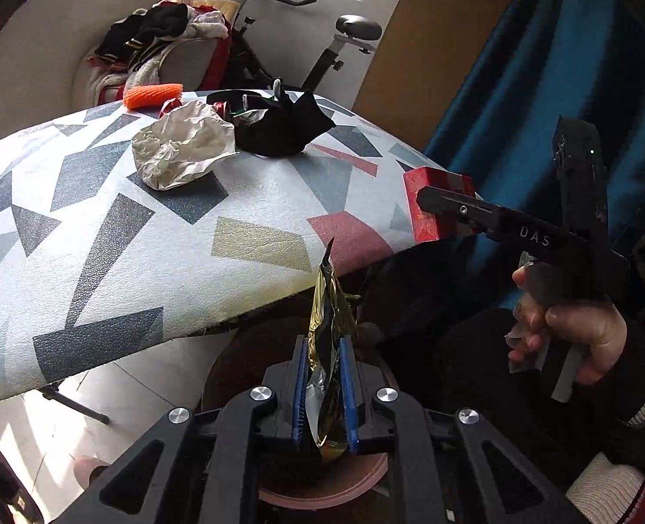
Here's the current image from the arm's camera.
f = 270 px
Is point 218,248 set back farther from the camera than the black bag at 280,123?
[A] No
[B] Yes
A
Can you tell how far the round bin at 324,494 is from the camera?
[A] 22.6 cm
[B] 75.8 cm
[C] 41.3 cm
A
How much distance separates the camera from point 303,97?
[A] 95.1 cm
[B] 33.2 cm
[C] 56.2 cm
B
Depth reading at point 453,88?
[A] 27.5 cm
[B] 62.8 cm
[C] 41.5 cm
B
